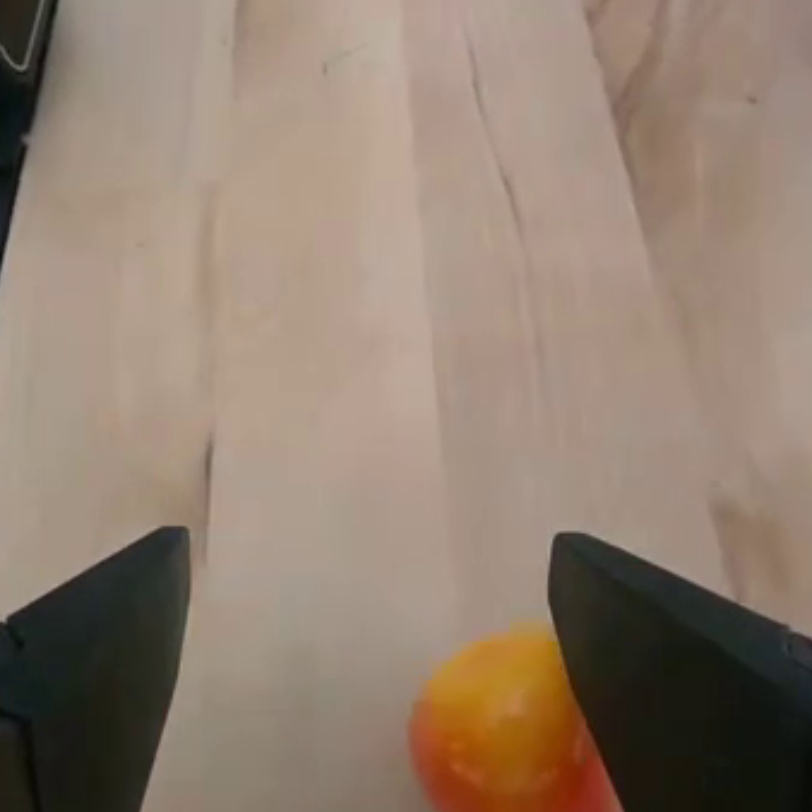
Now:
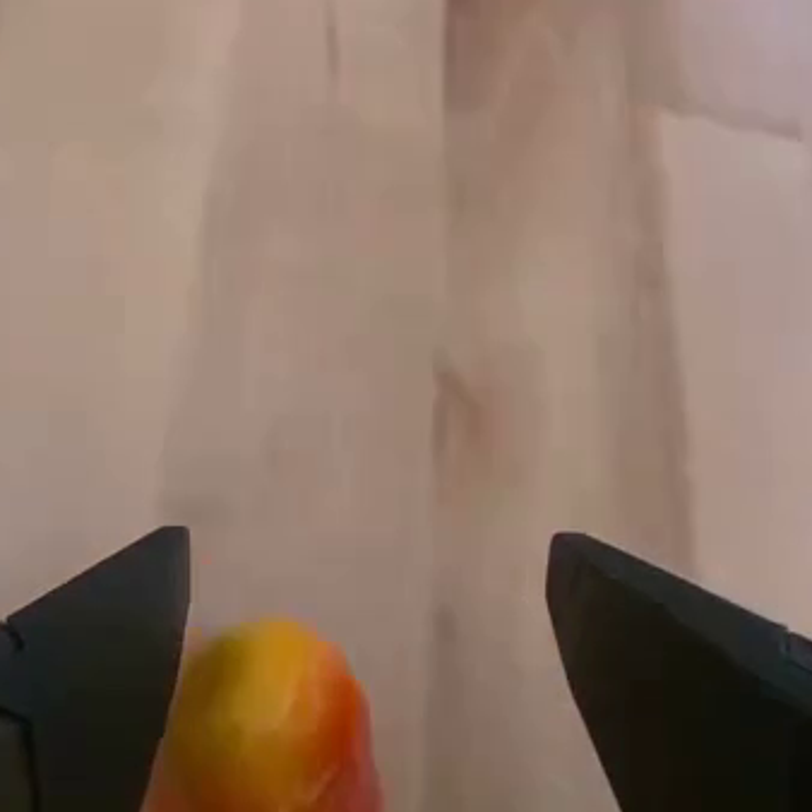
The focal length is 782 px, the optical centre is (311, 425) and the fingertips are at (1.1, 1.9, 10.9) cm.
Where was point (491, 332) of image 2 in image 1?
[757, 447]
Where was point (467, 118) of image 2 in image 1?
[670, 230]
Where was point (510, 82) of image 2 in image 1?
[705, 177]
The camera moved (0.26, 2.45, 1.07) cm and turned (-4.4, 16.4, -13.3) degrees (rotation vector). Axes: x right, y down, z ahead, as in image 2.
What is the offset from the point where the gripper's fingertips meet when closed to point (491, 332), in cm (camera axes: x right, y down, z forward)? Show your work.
Same point in image 1: (757, 447)
Lens distortion: small
Corrected for the turn = (757, 447) rotated by (4.4, -16.4, 13.3) degrees = (488, 455)
Parallax in y = 455 - 332 = 123 px
Pixels from centre = 455 - 425 = 30 px
Depth = (focal length × move down - pixels from centre × move ahead) / parallax = (782 × 2.45 - 30 × 1.07) / 123 = (1915.9 - 32.1) / 123 = 1883.8 / 123 = 15.3 cm
Right of the camera = (x - centre x) × depth / focal length = (491 - 311) × 15.3 / 782 = 3.5 cm
Down from the camera = (y - centre y) × depth / focal length = (332 - 425) × 15.3 / 782 = -1.8 cm
Offset = (right, down, depth) - fingertips = (3.5, -1.8, 15.3) - (1.1, 1.9, 10.9) = (2.4, -3.7, 4.4) cm
Between the fingers? no
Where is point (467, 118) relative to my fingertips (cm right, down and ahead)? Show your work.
Same point in image 1: (670, 230)
Lens distortion: small
Corrected for the turn = (670, 230) rotated by (4.4, -16.4, 13.3) degrees = (468, 243)
Parallax in y = 243 - 118 = 125 px
Pixels from centre = 243 - 425 = -182 px
Depth = (focal length × move down - pixels from centre × move ahead) / parallax = (782 × 2.45 - (-182) × 1.07) / 125 = (1915.9 - (-194.74)) / 125 = 2110.64 / 125 = 16.9 cm
Right of the camera = (x - centre x) × depth / focal length = (467 - 311) × 16.9 / 782 = 3.4 cm
Down from the camera = (y - centre y) × depth / focal length = (118 - 425) × 16.9 / 782 = -6.6 cm
Offset = (right, down, depth) - fingertips = (3.4, -6.6, 16.9) - (1.1, 1.9, 10.9) = (2.3, -8.5, 6.0) cm
Between the fingers? no
